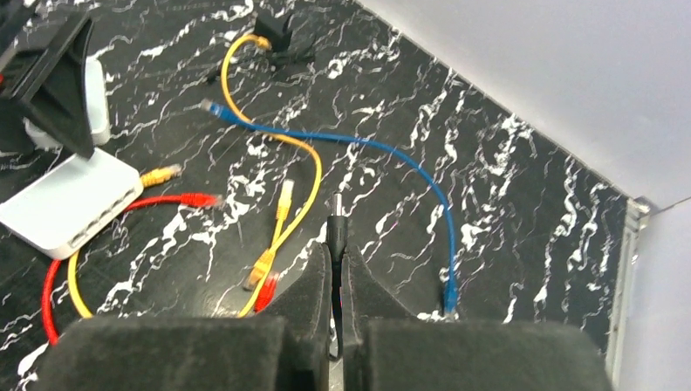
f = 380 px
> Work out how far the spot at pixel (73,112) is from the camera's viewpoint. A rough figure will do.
Maybe 32 centimeters.
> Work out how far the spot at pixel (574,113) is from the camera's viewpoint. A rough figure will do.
Maybe 65 centimeters.
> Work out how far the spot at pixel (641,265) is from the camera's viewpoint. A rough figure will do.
Maybe 61 centimeters.
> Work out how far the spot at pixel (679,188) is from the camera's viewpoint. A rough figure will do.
Maybe 64 centimeters.
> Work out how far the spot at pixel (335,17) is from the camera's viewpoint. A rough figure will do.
Maybe 65 centimeters.
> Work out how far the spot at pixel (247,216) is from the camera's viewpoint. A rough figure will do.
Maybe 42 centimeters.
